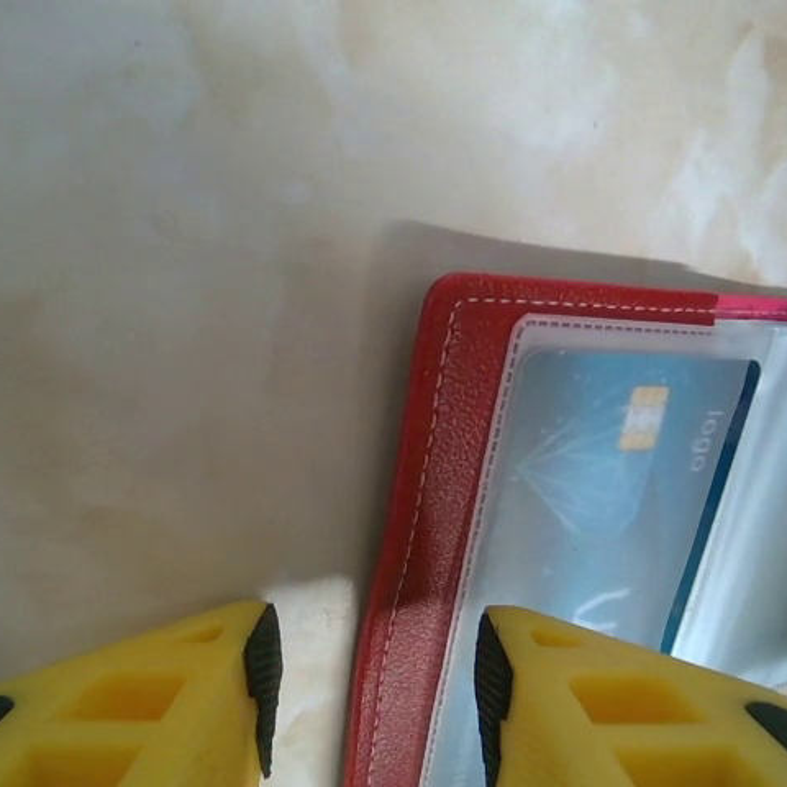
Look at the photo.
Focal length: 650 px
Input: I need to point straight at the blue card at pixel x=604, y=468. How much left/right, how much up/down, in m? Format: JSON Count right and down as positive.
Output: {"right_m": 0.036, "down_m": -0.016}
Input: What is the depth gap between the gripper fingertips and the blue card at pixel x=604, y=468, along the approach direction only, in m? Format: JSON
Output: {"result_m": 0.019}
